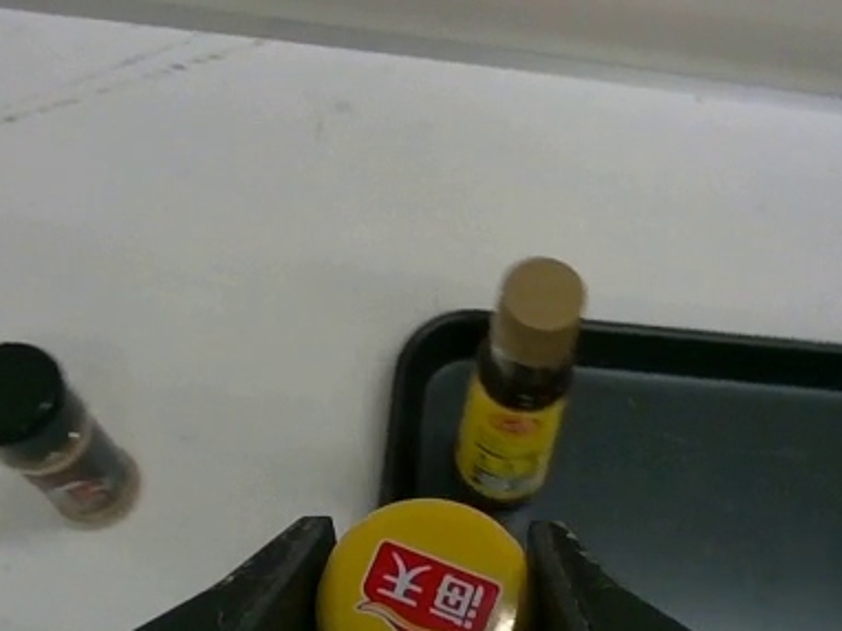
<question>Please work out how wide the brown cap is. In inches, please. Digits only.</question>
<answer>1.0</answer>
